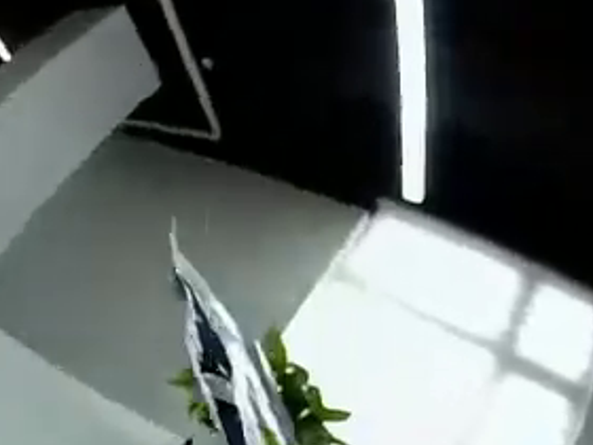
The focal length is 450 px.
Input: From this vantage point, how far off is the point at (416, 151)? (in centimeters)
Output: 229.0 cm
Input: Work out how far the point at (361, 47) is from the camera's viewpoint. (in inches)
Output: 89.6 in
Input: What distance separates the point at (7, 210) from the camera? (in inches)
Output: 91.7 in
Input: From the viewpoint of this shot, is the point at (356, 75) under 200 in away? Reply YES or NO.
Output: YES
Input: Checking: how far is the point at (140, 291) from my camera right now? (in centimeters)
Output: 281.5 cm
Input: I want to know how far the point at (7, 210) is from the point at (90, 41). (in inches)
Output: 46.2 in
